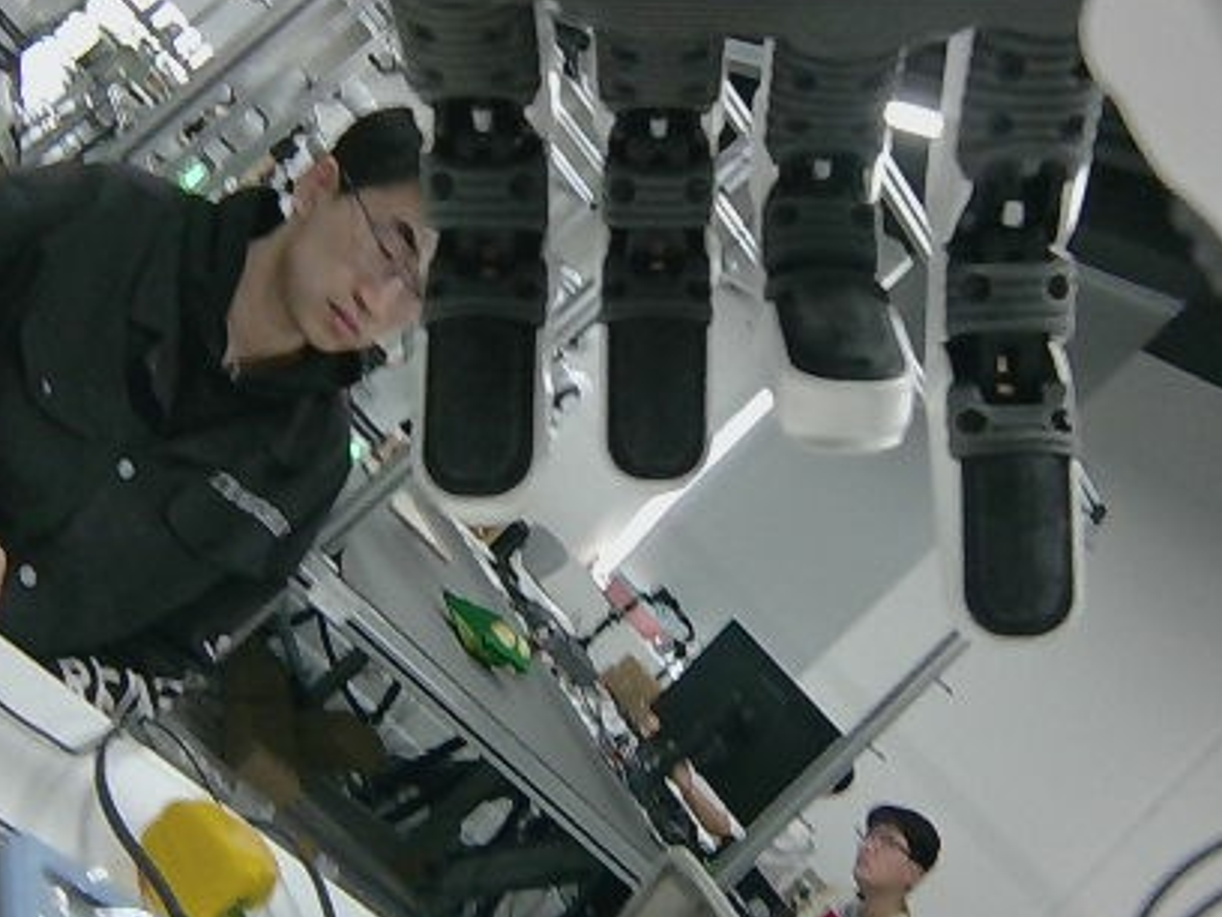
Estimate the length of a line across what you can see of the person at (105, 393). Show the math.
True size ≈ 51.7 cm
Endpoints: (67, 165), (155, 694)
Apparent size = √((155 − 67)² + (694 − 165)²) = 536 px
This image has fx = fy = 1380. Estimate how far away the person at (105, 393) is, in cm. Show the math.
Distance from the camera = focal length × true size / apparent size = 1380 × 51.7 / 536 = 133.1 cm
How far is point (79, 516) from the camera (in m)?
1.283
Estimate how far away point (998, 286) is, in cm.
18.7
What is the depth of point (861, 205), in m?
0.219
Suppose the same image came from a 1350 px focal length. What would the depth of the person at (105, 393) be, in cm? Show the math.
Distance from the camera = focal length × true size / apparent size = 1350 × 51.7 / 536 = 130.2 cm
